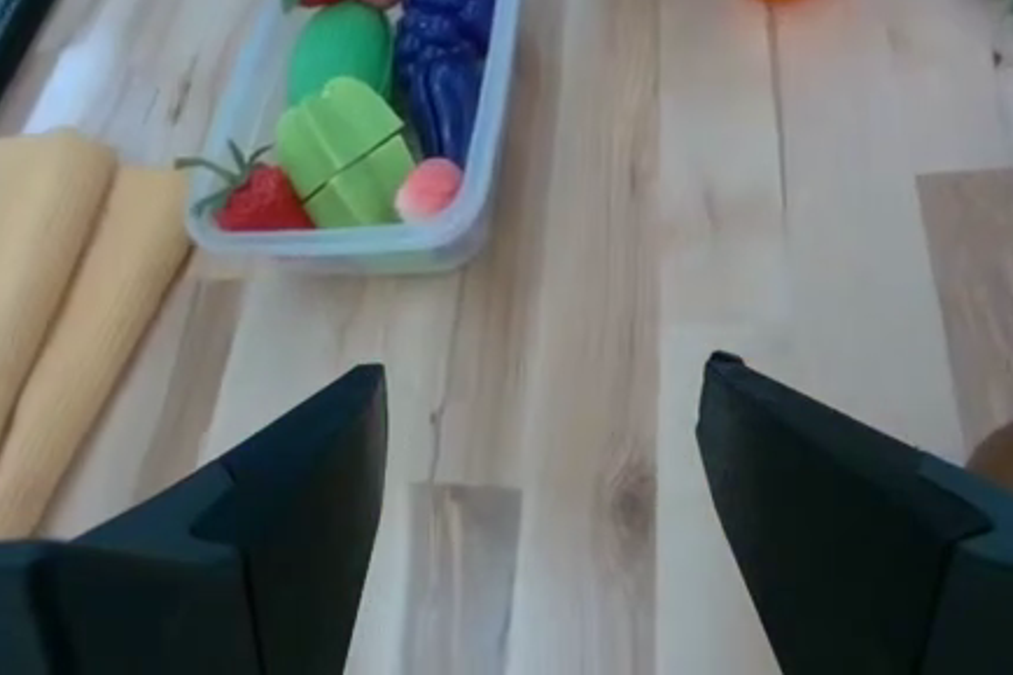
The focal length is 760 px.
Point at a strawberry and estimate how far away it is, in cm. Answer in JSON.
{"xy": [255, 206], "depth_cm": 27.5}
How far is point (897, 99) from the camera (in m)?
0.278
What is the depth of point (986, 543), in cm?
5.7
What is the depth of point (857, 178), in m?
0.268
